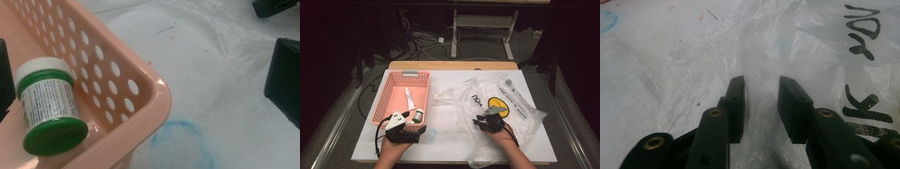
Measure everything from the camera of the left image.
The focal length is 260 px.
Question: Which of the spot at pixel (x=239, y=20) and the basket at (x=113, y=58) is at the greater distance from the camera?
Answer: the spot at pixel (x=239, y=20)

Question: So how far away from us is the spot at pixel (x=165, y=101) in this picture? I need it in cm. Roughly is fine.
Answer: 11 centimeters

Question: depth from camera for the green-lidded jar at (x=47, y=103)
I need it in cm. Roughly is fine.
Answer: 15 centimeters

